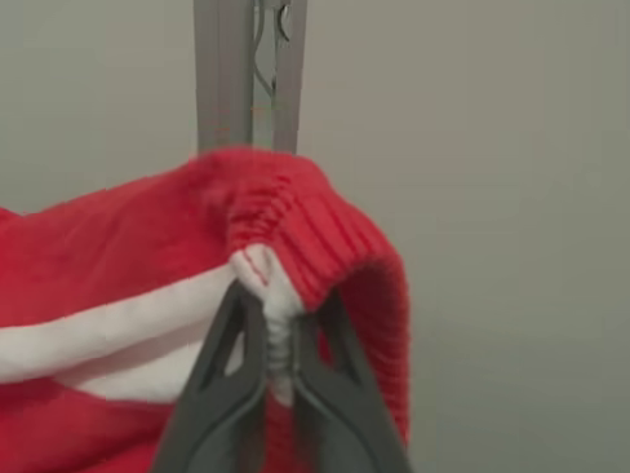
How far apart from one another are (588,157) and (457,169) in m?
0.068

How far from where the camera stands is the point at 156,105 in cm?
41.6

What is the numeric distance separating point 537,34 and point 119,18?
25.4 cm

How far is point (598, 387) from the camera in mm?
400

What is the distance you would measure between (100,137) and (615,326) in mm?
356

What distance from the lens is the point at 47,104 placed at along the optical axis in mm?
447

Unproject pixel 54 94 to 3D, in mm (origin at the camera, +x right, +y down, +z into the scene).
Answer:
(-192, -103, 441)

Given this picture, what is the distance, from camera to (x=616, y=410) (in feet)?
1.321

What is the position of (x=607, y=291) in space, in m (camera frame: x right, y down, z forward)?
(0.161, 0.030, 0.367)

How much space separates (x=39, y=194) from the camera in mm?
496

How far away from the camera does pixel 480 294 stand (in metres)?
0.399

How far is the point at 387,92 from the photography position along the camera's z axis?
0.359 m

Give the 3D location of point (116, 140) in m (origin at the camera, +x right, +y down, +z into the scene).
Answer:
(-0.144, -0.069, 0.441)

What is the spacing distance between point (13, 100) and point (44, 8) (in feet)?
0.283

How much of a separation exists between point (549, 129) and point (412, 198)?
0.087m

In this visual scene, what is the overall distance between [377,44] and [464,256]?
137 mm

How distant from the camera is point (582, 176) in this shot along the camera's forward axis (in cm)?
34.0

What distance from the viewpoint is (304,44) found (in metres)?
0.363
